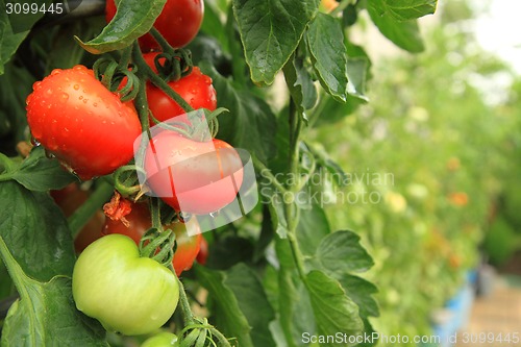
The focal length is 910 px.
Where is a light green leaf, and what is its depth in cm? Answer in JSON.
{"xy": [328, 54], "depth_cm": 59.6}
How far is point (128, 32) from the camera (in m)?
0.53
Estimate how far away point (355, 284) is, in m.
0.74
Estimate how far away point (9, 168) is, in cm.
60.5
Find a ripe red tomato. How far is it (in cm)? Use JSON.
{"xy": [82, 122], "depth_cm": 55.0}
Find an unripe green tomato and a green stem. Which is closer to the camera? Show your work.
Unripe green tomato: at (123, 287), depth ≈ 52.8 cm
Green stem: at (158, 80), depth ≈ 59.3 cm
Depths: 52.8 < 59.3
Closer to the camera: unripe green tomato
